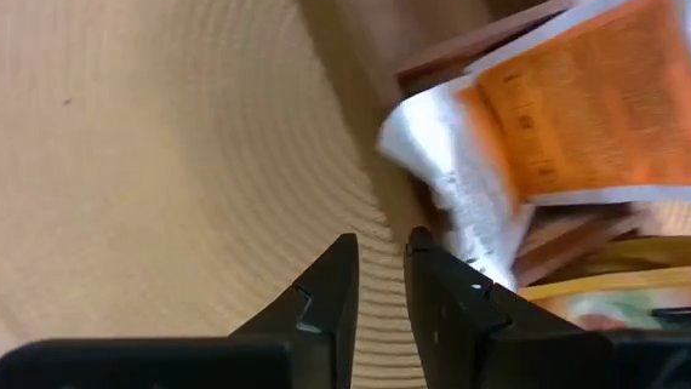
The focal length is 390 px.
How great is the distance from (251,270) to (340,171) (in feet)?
0.19

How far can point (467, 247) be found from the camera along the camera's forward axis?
127mm

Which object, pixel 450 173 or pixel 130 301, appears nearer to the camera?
pixel 450 173

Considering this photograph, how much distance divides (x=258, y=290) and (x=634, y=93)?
0.492 ft

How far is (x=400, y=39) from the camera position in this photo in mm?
168

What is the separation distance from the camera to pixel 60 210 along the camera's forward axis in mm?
154

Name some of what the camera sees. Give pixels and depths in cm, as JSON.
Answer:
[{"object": "orange-and-white tea packet", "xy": [595, 106], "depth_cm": 11.9}]

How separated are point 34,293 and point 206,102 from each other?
10.0 centimetres

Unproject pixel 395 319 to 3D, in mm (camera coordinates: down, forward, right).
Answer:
(57, 181, 23)

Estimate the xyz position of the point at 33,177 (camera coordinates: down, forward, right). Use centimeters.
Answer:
(-0.7, 15.2, -12.0)

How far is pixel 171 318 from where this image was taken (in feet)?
0.54

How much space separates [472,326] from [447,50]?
0.10 meters

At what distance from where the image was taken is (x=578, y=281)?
0.12m

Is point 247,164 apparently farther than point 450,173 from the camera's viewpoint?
Yes

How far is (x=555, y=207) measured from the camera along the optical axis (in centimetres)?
15.0

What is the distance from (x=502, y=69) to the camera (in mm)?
133

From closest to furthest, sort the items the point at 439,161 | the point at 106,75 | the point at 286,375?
the point at 286,375 → the point at 439,161 → the point at 106,75

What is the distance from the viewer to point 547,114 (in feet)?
0.43
